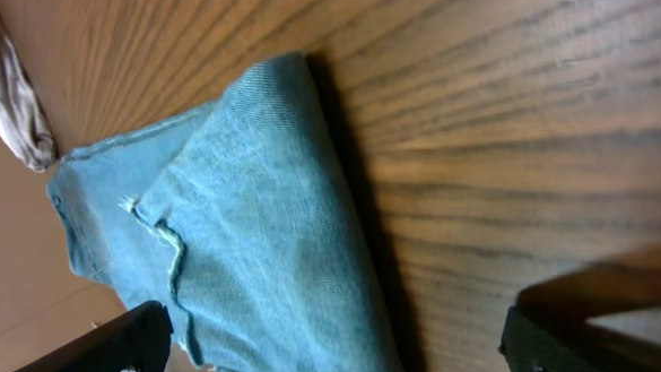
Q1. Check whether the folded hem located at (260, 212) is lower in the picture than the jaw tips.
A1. no

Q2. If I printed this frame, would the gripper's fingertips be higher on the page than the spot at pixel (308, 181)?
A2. no

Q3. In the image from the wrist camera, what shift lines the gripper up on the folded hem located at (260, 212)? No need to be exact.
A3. 3 centimeters left, 0 centimeters up

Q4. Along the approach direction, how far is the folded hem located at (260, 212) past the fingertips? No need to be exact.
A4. 5 centimeters

